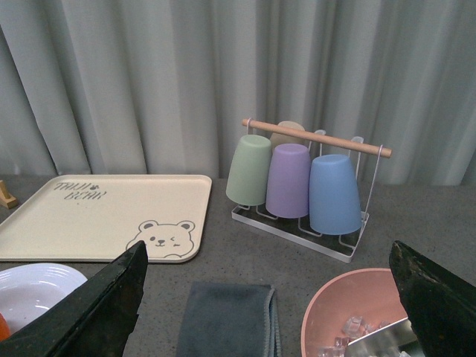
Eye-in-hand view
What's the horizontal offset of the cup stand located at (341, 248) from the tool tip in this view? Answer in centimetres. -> 16.2 right
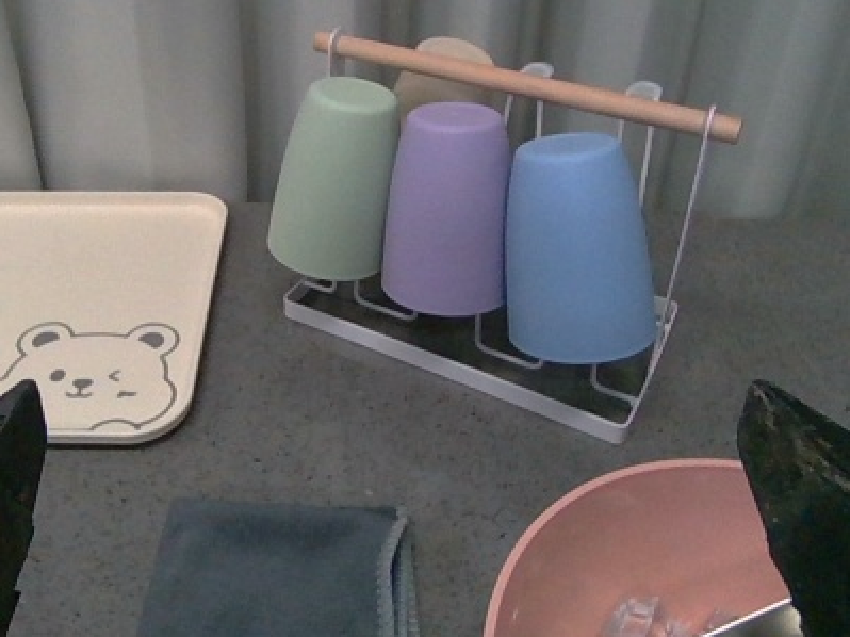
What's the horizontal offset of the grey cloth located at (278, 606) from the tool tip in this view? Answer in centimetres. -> 2.1 left
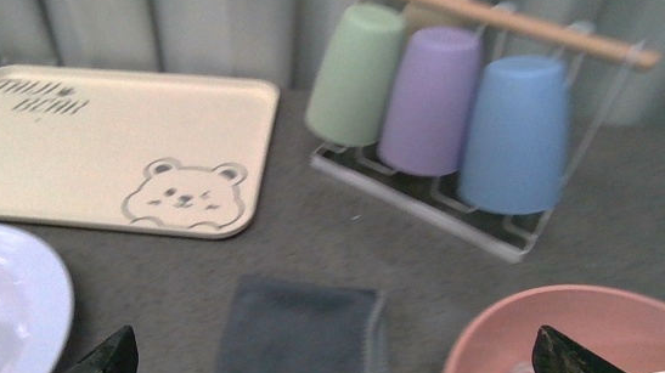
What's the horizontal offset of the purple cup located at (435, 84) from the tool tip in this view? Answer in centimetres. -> 10.8 right
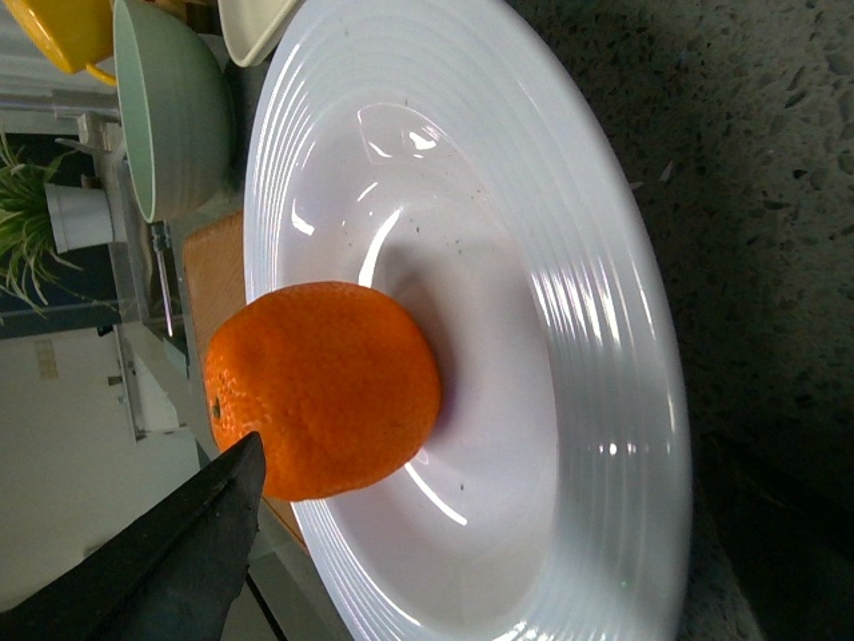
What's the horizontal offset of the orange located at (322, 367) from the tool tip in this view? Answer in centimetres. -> 3.7 left
